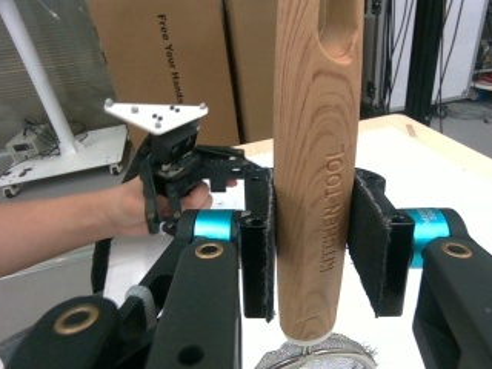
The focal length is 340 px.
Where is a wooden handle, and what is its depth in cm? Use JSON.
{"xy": [319, 56], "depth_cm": 7.7}
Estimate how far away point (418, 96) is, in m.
1.43
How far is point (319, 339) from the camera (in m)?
0.12
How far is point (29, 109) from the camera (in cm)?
207.9
